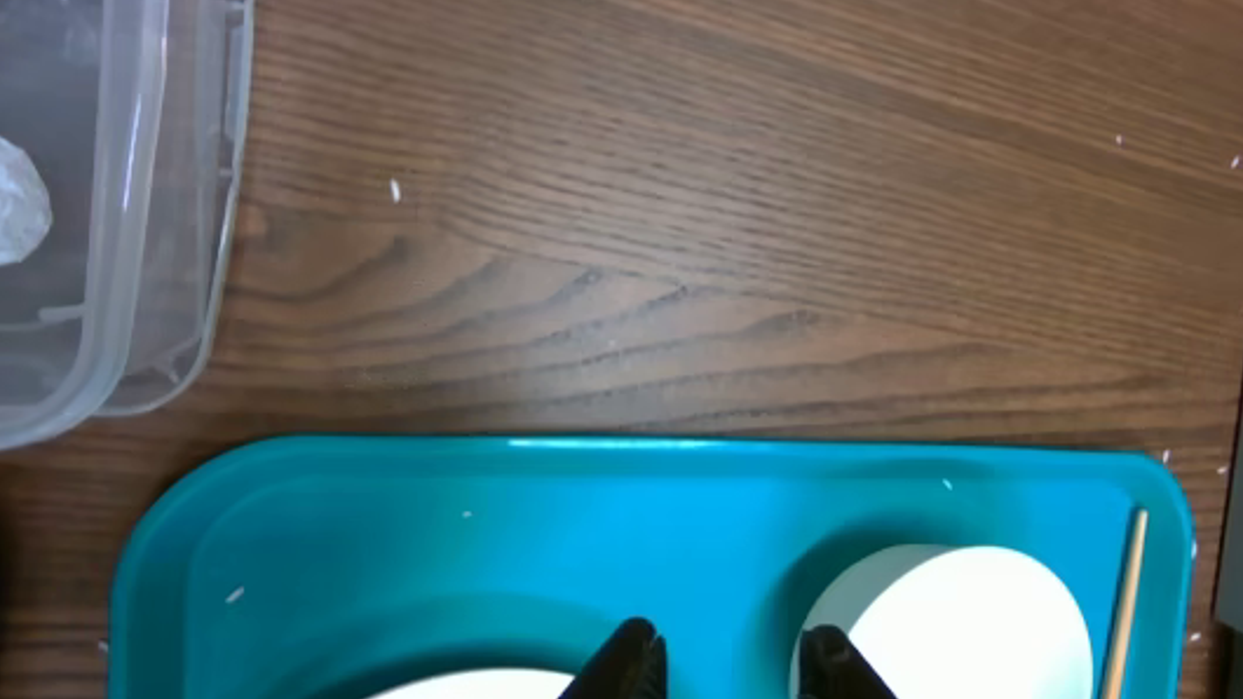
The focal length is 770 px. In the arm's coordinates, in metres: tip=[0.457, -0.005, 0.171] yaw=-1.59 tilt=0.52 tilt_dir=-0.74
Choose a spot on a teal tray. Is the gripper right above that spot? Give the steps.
Teal tray: at (348, 564)
Going straight down, the gripper lands at: (551, 457)
Error right in the image ~ -0.061 m
Error up in the image ~ -0.032 m
Image right, in the arm's axes = (cos(yaw), sin(yaw)) = (cos(-1.59), sin(-1.59)) = (-0.019, -1.000)
Image up, in the arm's axes = (-sin(yaw), cos(yaw)) = (1.000, -0.019)
Move = error right * image right + error up * image up = -0.061 * (-0.019, -1.000) + (-0.032) * (1.000, -0.019) = (-0.031, 0.062) m
Target = tip + move = (0.457, -0.005) + (-0.031, 0.062) = (0.426, 0.057) m
Length of the move = sqrt((-0.031)**2 + 0.062**2) = 0.069 m
Lined up (within 0.02 m)? 0.069 >= 0.02, so no
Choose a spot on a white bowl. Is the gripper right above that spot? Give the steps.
White bowl: at (958, 618)
Going straight down, the gripper lands at: (551, 457)
Error right in the image ~ 0.135 m
Error up in the image ~ -0.058 m
Image right, in the arm's axes = (cos(yaw), sin(yaw)) = (cos(-1.59), sin(-1.59)) = (-0.019, -1.000)
Image up, in the arm's axes = (-sin(yaw), cos(yaw)) = (1.000, -0.019)
Move = error right * image right + error up * image up = 0.135 * (-0.019, -1.000) + (-0.058) * (1.000, -0.019) = (-0.061, -0.134) m
Target = tip + move = (0.457, -0.005) + (-0.061, -0.134) = (0.396, -0.139) m
Length of the move = sqrt((-0.061)**2 + (-0.134)**2) = 0.147 m
Lined up (within 0.02 m)? 0.147 >= 0.02, so no
